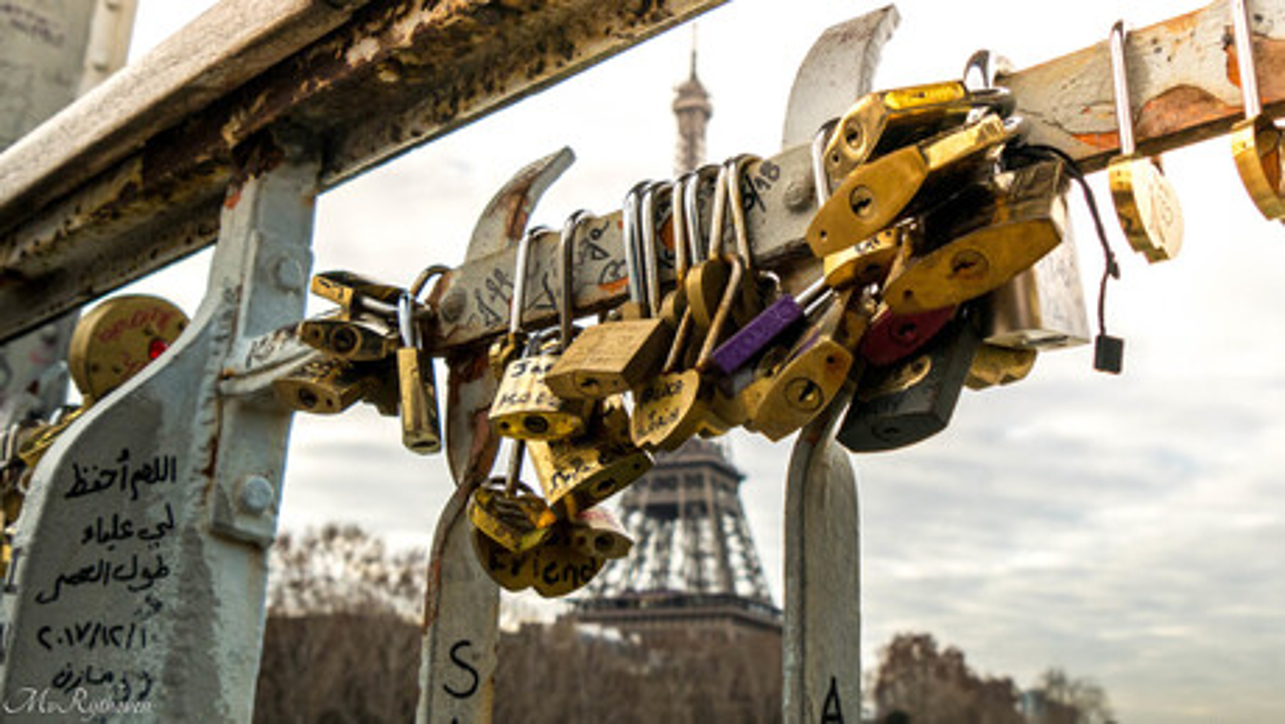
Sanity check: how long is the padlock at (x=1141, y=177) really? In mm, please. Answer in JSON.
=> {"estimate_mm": 75}
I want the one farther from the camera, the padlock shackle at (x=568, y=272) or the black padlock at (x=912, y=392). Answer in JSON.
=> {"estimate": "padlock shackle"}
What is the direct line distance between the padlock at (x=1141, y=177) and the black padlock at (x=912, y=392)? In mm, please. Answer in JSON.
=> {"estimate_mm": 102}
